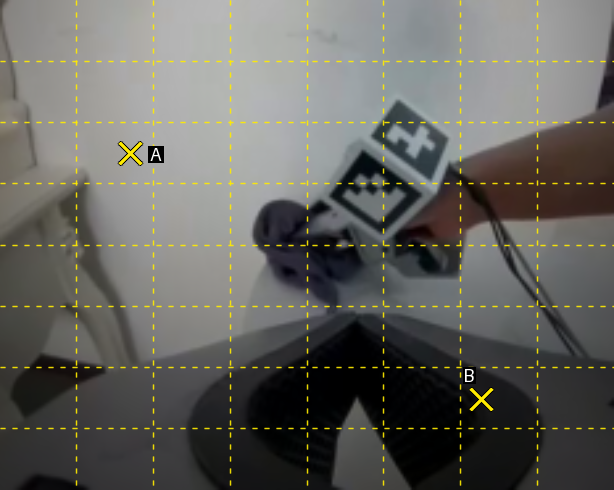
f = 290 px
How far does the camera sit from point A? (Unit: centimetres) Roughly 51.0 cm.
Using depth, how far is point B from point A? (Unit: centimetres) I get 62.6 cm.
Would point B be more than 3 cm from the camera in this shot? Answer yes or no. yes
